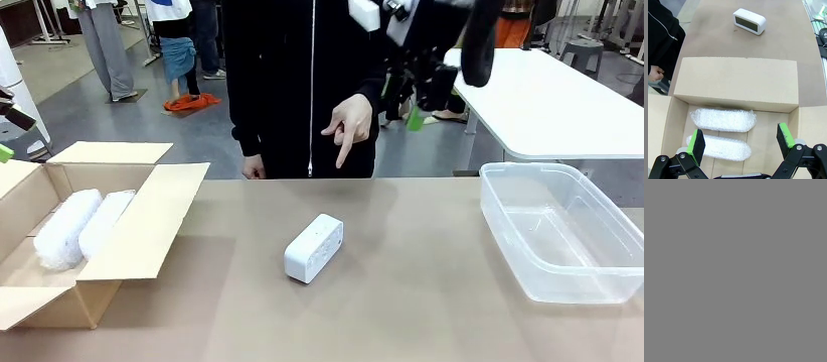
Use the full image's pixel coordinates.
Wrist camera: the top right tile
Work out how far the bubble-wrapped bundles at (721, 148) is from the camera's viewpoint. Report lengths in inches. A rough figure will do.
=> 13 in.
please estimate depth for the spot at (750, 125)
Report lengths in inches. A rough figure will do.
=> 13 in.
closest to cam between the spot at (688, 29) and the spot at (768, 162)?
=> The spot at (768, 162).
How far from the camera would you say the spot at (666, 50) is, in inches? A rough figure will do.
=> 24 in.
Can you estimate how far the bubble-wrapped bundles at (721, 148) is from the spot at (688, 29), in inches? A rough figure will do.
=> 22 in.
